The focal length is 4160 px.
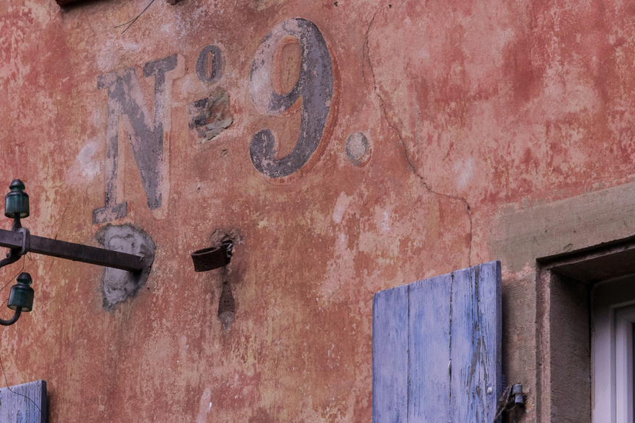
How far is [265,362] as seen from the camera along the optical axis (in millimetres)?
11099

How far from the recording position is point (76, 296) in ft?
39.4

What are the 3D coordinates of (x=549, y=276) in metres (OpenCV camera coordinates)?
(0.57, 0.16, 10.23)

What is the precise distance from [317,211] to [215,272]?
0.46 metres

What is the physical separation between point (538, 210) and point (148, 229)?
6.01ft

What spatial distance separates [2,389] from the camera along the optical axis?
1199 centimetres

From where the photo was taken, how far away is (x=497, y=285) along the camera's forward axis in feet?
33.3

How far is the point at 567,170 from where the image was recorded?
405 inches

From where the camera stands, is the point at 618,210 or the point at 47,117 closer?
the point at 618,210

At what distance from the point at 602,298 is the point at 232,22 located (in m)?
1.88

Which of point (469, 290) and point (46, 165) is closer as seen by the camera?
point (469, 290)

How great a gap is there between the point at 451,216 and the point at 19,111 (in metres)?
2.34

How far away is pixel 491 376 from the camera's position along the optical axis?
394 inches

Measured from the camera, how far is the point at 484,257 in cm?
1045

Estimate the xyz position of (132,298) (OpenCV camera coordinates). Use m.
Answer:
(-0.52, 0.25, 11.78)

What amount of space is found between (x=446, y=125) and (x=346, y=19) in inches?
27.2

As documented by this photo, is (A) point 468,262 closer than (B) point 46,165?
Yes

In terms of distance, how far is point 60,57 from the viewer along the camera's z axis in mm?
12529

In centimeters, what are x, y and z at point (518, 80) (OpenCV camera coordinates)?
(51, -33, 1059)

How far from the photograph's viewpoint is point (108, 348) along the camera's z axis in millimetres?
11765

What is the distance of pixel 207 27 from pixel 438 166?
4.64 feet
